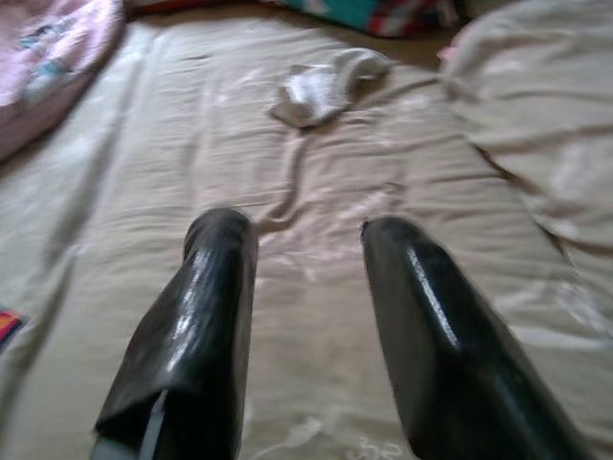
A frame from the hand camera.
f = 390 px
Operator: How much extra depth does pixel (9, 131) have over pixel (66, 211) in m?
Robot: 0.077m
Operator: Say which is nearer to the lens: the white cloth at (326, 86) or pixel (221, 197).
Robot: pixel (221, 197)
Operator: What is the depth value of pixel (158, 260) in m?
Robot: 0.387m
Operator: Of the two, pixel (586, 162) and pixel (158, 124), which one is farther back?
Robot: pixel (158, 124)
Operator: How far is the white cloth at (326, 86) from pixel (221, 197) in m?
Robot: 0.217m
